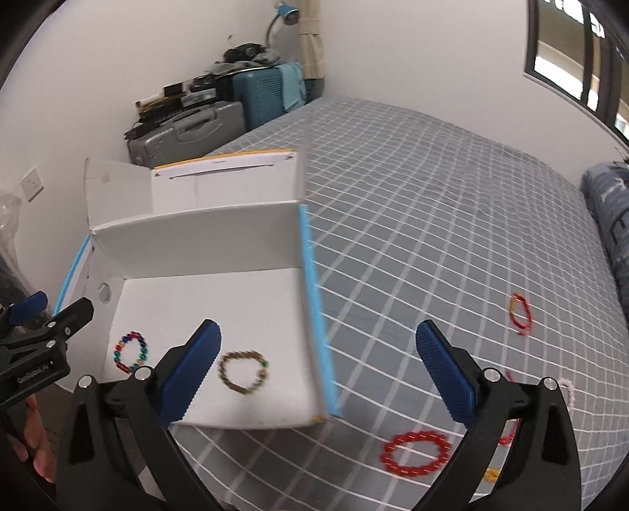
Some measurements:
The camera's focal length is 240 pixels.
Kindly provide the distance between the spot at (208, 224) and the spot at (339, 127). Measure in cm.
73.8cm
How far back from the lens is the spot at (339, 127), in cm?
82.8cm
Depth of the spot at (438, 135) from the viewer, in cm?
79.5cm
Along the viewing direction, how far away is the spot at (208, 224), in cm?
28.1cm
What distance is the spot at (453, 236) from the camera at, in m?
0.442m
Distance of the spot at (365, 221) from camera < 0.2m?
no
